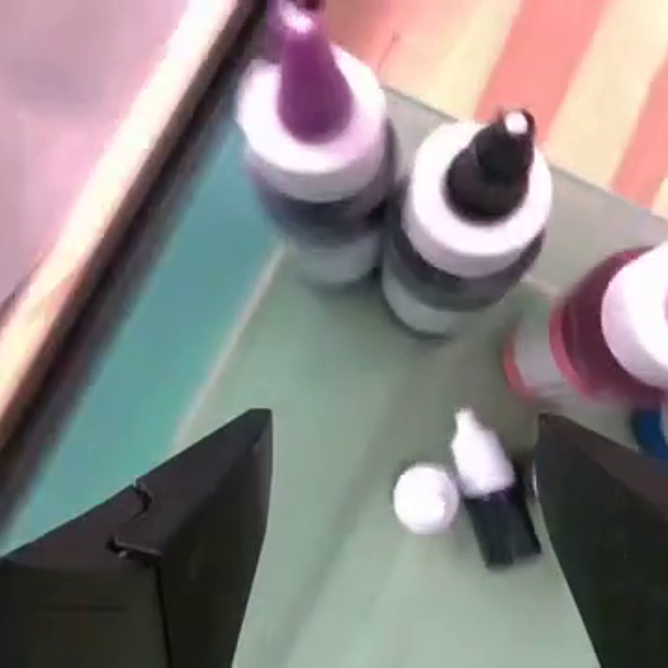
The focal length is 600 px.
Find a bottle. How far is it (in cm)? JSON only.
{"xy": [464, 240], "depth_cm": 11.3}
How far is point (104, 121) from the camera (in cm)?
101.9
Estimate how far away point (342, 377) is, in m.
0.206
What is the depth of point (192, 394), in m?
0.207
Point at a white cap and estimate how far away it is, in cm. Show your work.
Position in the image: (423, 490)
Edge pixels: (426, 464), (426, 533)
Span in pixels = 533 − 464 = 69 px
Physical span ≈ 1.8 cm
Depth = focal length × physical span / span in pixels = 600 × 1.8 / 69 = 15.7 cm
